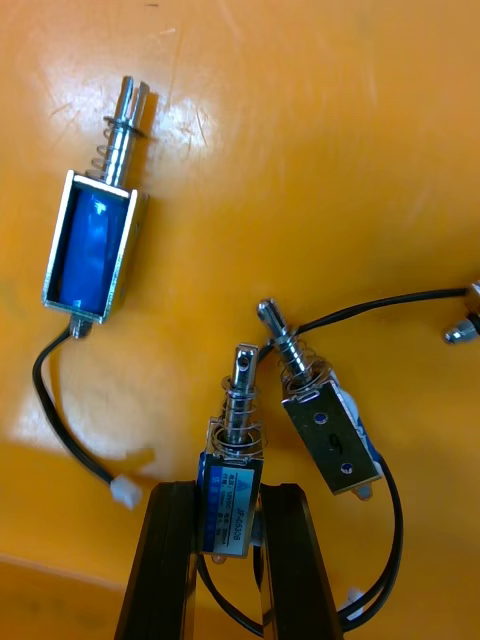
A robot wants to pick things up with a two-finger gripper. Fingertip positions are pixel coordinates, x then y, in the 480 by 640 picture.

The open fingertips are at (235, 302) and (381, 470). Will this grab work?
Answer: No

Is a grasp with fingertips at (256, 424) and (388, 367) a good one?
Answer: Yes

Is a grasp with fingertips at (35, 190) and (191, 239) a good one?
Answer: Yes

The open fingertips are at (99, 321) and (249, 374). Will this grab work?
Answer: No

